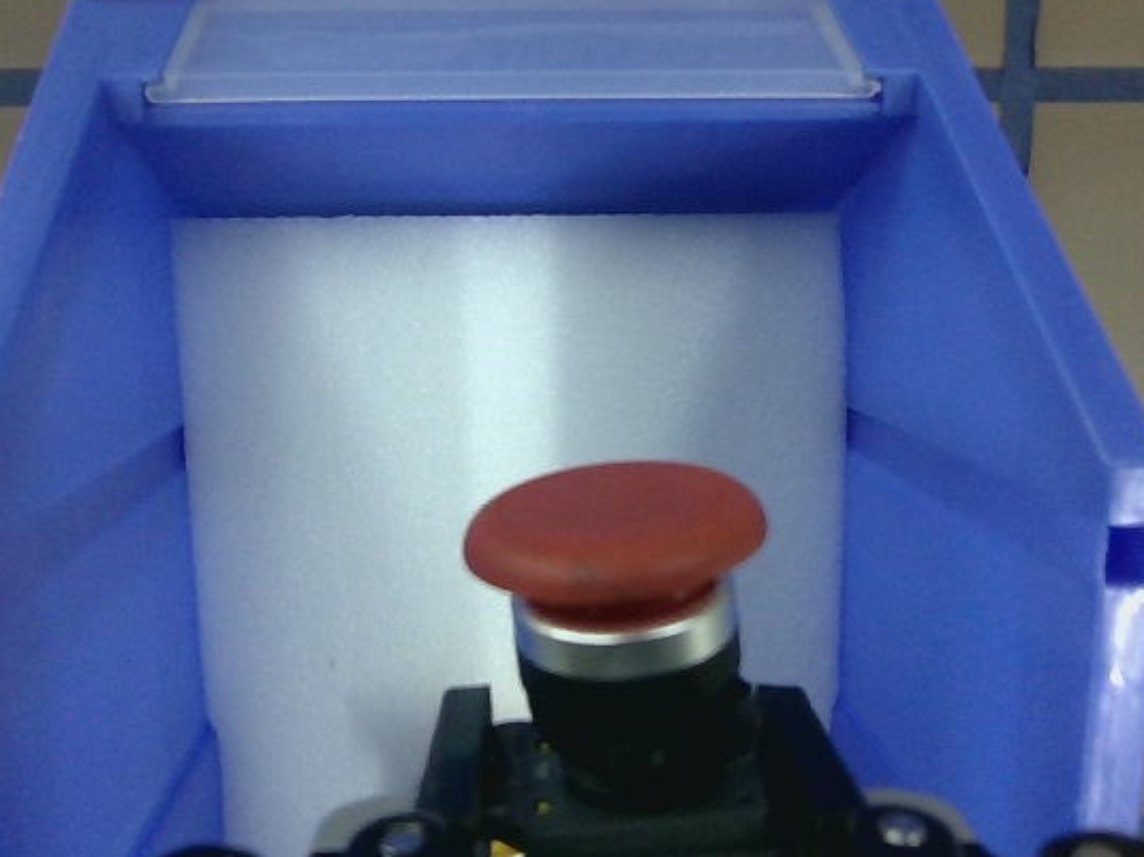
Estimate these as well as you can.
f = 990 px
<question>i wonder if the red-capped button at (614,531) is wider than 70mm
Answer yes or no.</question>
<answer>No</answer>
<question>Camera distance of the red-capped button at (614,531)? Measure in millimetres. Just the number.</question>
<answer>139</answer>
